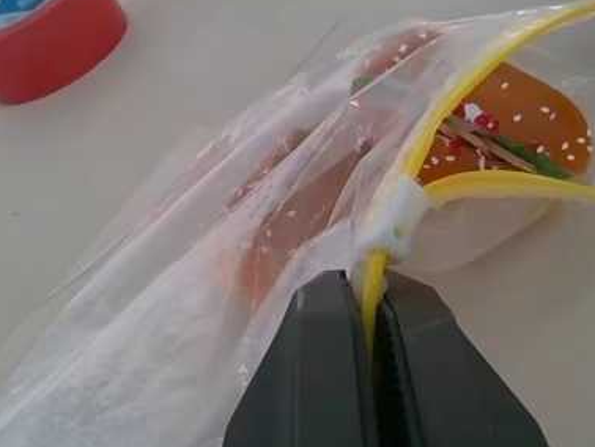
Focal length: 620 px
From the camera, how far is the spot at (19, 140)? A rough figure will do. Approx. 39 centimetres
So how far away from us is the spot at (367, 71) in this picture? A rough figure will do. Approx. 20 centimetres
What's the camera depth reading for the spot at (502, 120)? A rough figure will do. Approx. 19 centimetres
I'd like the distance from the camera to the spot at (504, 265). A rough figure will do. Approx. 19 centimetres
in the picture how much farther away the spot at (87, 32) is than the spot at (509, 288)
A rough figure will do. Approx. 24 centimetres
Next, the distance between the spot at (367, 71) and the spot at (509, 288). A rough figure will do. Approx. 8 centimetres
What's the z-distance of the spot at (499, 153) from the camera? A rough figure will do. Approx. 18 centimetres
